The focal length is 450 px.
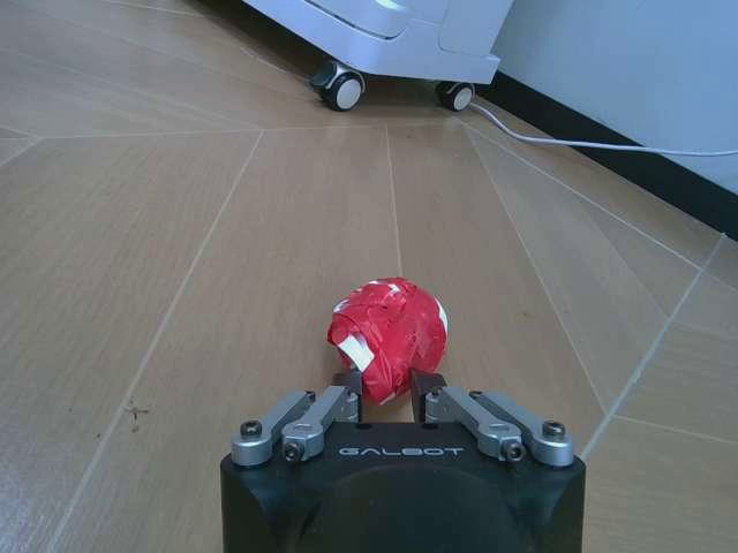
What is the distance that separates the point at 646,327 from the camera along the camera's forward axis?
0.406 meters

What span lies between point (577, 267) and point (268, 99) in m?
0.403

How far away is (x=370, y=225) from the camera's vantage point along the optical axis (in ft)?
1.283

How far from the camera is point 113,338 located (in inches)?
8.81

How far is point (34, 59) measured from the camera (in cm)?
43.3

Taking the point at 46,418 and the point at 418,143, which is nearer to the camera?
the point at 46,418

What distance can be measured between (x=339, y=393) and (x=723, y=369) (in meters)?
0.398

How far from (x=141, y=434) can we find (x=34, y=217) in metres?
0.168

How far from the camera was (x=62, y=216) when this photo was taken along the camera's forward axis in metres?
0.280

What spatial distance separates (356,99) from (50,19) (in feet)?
1.213

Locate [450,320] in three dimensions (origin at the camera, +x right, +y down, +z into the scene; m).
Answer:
(0.063, 0.030, 0.323)

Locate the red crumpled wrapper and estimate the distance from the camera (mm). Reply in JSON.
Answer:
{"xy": [386, 332], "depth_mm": 213}

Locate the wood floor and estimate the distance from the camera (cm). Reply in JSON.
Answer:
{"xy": [173, 230], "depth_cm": 30.2}

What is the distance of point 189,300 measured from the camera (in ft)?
0.852

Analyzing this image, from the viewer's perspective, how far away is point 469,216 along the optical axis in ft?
1.544

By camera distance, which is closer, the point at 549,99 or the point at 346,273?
the point at 346,273

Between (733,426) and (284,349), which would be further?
(733,426)

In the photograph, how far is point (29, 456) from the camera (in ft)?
0.565

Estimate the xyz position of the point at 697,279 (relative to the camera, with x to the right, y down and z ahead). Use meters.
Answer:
(0.403, 0.000, 0.538)
